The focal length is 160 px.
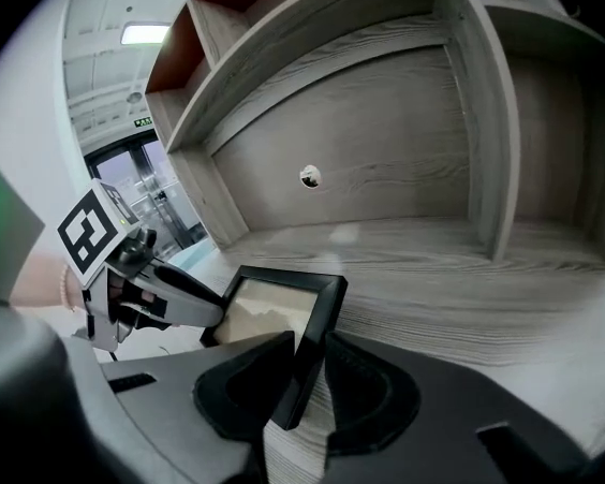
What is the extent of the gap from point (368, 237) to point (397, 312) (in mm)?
155

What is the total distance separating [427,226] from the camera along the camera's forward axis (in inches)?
9.04

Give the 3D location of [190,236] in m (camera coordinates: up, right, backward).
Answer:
(0.128, -2.191, -2.834)

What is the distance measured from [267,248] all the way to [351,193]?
0.225 m

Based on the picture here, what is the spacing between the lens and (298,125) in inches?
11.40

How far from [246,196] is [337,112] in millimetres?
351

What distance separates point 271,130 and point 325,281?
0.355 m

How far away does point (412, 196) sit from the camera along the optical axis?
0.834ft

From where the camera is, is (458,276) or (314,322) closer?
(314,322)

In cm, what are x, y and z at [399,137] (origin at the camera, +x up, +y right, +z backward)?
(17.3, 15.6, -21.6)

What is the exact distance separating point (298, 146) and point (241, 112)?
16.2cm

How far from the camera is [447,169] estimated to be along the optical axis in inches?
7.71

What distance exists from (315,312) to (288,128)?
1.150 ft

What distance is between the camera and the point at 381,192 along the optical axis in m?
0.284

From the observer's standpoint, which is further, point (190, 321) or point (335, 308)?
point (190, 321)

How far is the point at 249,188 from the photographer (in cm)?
45.9

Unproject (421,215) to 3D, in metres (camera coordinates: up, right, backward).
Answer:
(0.053, 0.221, -0.260)

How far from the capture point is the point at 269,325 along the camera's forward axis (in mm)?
127

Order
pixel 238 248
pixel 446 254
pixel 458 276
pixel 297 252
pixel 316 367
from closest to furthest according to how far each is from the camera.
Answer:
pixel 316 367, pixel 458 276, pixel 446 254, pixel 297 252, pixel 238 248

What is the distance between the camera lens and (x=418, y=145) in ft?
0.675

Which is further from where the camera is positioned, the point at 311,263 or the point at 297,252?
the point at 297,252

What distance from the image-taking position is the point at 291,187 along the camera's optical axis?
0.386 metres

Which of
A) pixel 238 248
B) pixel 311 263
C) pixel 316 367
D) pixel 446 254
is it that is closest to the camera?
pixel 316 367
